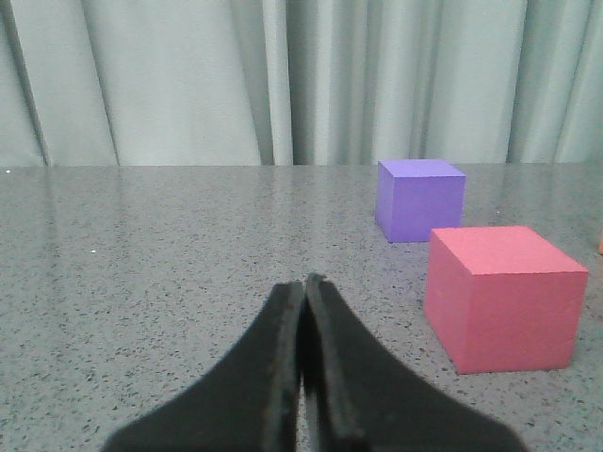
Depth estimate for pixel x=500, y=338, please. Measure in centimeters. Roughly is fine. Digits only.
24

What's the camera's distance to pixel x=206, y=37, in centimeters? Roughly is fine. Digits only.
60

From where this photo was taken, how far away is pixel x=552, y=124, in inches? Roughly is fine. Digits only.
26

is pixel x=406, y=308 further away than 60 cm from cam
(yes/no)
No

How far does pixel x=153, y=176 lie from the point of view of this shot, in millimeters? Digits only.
598

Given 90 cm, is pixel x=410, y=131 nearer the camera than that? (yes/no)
Yes

